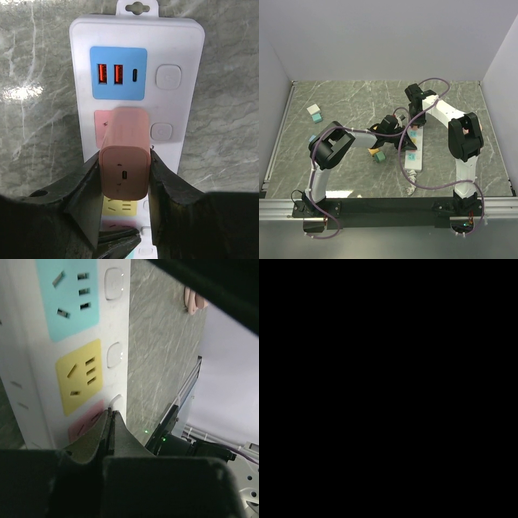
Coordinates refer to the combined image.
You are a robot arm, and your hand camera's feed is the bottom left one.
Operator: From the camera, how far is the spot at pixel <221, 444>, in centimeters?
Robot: 39.9 centimeters
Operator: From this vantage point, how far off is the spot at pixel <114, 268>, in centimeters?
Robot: 10.8 centimeters
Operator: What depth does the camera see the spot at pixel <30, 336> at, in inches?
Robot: 3.2 inches
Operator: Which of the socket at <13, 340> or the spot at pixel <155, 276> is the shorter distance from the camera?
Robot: The socket at <13, 340>
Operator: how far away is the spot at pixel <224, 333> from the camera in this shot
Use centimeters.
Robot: 52.5 centimeters
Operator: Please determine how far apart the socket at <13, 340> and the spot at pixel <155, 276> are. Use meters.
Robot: 0.179 meters
